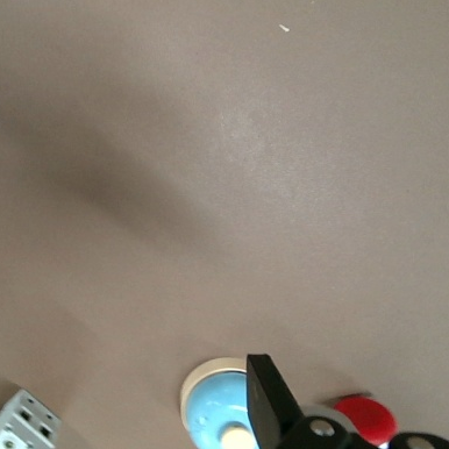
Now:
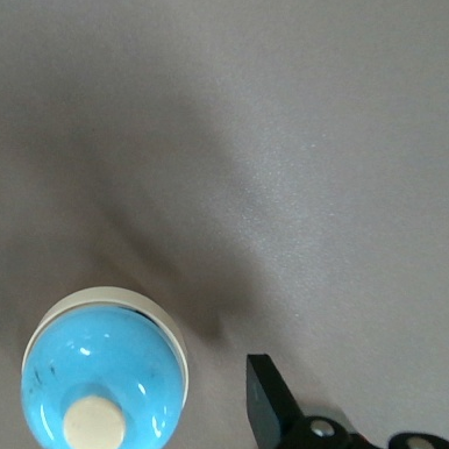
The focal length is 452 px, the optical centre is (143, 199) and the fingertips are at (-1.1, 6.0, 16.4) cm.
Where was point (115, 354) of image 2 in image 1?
[235, 401]
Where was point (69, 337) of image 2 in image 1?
[208, 399]
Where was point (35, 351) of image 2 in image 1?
[191, 409]
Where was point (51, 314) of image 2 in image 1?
[190, 384]
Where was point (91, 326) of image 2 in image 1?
[217, 389]
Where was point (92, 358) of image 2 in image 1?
[224, 406]
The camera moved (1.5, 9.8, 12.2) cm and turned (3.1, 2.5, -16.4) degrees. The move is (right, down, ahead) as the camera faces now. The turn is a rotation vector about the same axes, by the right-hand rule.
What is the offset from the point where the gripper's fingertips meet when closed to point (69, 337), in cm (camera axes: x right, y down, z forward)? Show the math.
In image 1: (208, 399)
Lens distortion: small
Without the rotation = (208, 399) rotated by (-3.1, -2.5, 16.4) degrees = (126, 436)
Parallax in y = 436 - 337 = 99 px
Pixels from centre = 436 - 199 = 237 px
Depth = (focal length · move down - pixels from centre · move ahead) / parallax = (452 · 9.8 - 237 · 12.2) / 99 = (4429.6 - 2891.4) / 99 = 1538.2 / 99 = 15.5 cm
Right of the camera = (x - centre x) · depth / focal length = (69 - 143) · 15.5 / 452 = -2.5 cm
Down from the camera = (y - centre y) · depth / focal length = (337 - 199) · 15.5 / 452 = 4.7 cm
Offset = (right, down, depth) - fingertips = (-2.5, 4.7, 15.5) - (-1.1, 6.0, 16.4) = (-1.4, -1.3, -0.9) cm
Between the fingers? maybe
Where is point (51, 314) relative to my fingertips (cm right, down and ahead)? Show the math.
In image 1: (190, 384)
Lens distortion: small
Without the rotation = (190, 384) rotated by (-3.1, -2.5, 16.4) degrees = (112, 416)
Parallax in y = 416 - 314 = 102 px
Pixels from centre = 416 - 199 = 217 px
Depth = (focal length · move down - pixels from centre · move ahead) / parallax = (452 · 9.8 - 217 · 12.2) / 102 = (4429.6 - 2647.4) / 102 = 1782.2 / 102 = 17.5 cm
Right of the camera = (x - centre x) · depth / focal length = (51 - 143) · 17.5 / 452 = -3.6 cm
Down from the camera = (y - centre y) · depth / focal length = (314 - 199) · 17.5 / 452 = 4.5 cm
Offset = (right, down, depth) - fingertips = (-3.6, 4.5, 17.5) - (-1.1, 6.0, 16.4) = (-2.5, -1.5, 1.1) cm
Between the fingers? maybe
